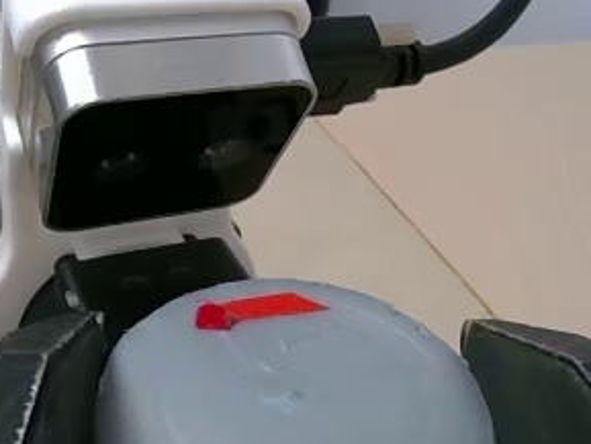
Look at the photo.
What's the depth to the point at (x=3, y=291)? Give it in cm.

16.6 centimetres.

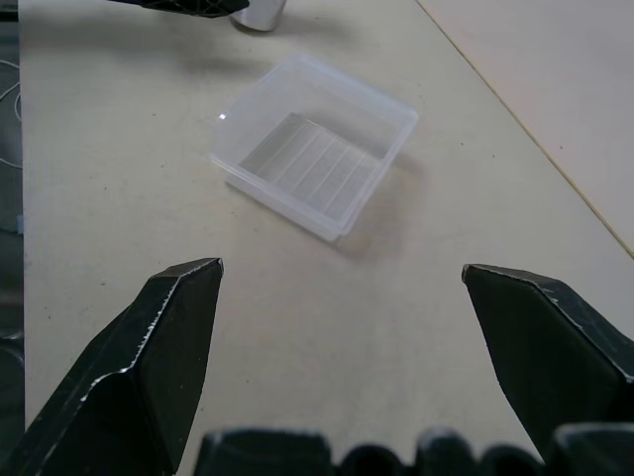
What's the depth to the point at (x=372, y=86)? Give it in cm.

34.5 centimetres.

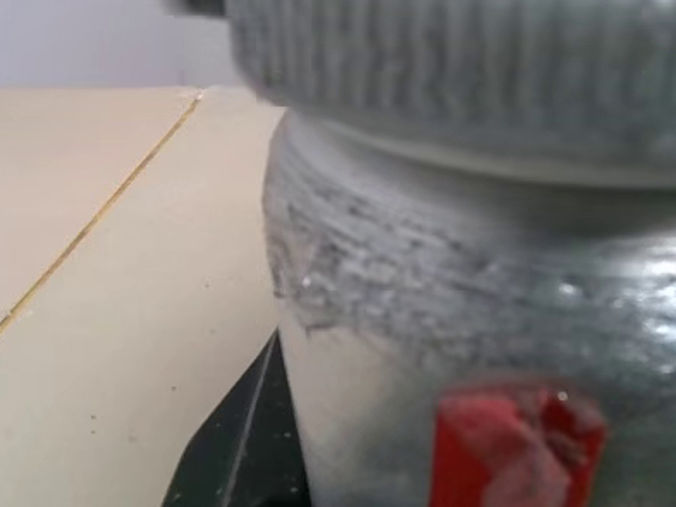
What's the depth to the point at (x=102, y=232)? Give it in cm.

41.6 centimetres.

